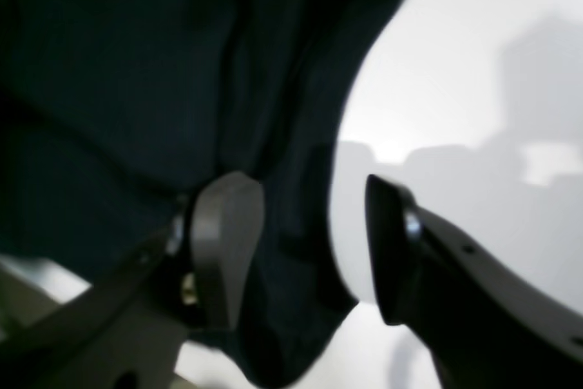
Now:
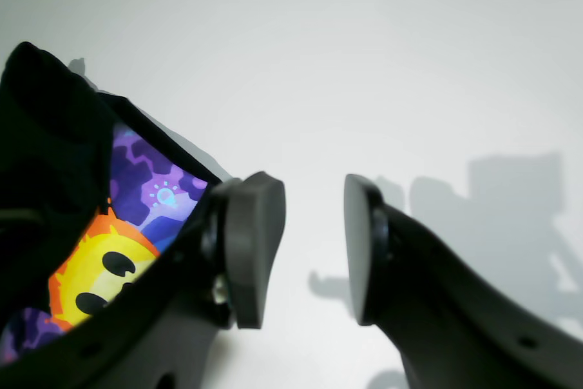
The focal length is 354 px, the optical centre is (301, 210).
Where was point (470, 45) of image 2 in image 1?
out of view
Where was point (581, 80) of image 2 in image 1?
out of view
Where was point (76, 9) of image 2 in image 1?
out of view
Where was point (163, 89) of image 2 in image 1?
out of view
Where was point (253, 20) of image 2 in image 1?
out of view
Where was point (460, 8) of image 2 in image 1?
out of view
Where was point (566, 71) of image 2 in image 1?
out of view
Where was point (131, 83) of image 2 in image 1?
out of view
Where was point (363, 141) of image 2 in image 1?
out of view
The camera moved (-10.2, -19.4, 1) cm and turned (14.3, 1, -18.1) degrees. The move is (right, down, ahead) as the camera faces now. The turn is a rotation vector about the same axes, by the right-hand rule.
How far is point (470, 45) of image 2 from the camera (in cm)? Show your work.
In image 1: out of view, so can't triangulate
Depth ≈ 23.2 cm
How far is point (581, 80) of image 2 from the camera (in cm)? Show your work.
In image 1: out of view, so can't triangulate
Depth ≈ 21.0 cm
